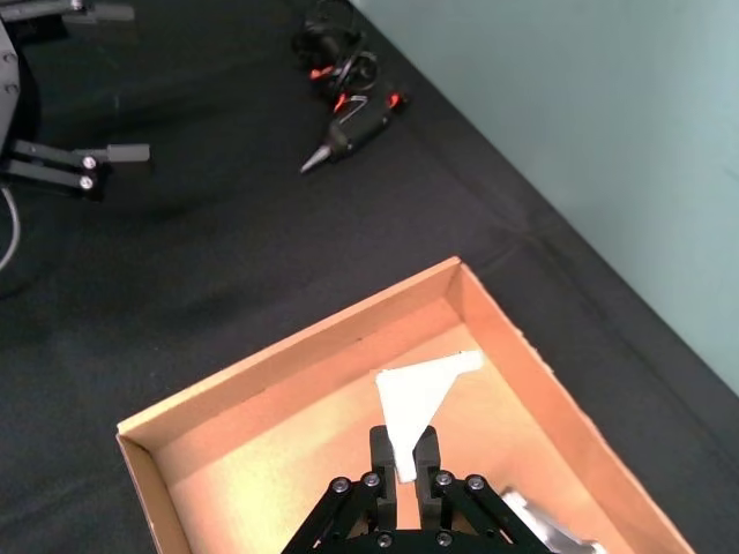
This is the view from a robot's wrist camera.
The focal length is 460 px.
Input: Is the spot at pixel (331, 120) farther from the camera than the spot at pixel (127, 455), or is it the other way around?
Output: The spot at pixel (331, 120).
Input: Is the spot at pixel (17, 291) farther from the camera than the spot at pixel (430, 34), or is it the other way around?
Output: The spot at pixel (430, 34).
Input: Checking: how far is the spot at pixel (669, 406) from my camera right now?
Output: Around 0.284m.
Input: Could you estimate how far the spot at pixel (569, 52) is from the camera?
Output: Approximately 0.306m.
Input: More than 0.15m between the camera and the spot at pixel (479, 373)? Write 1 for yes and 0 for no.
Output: 1
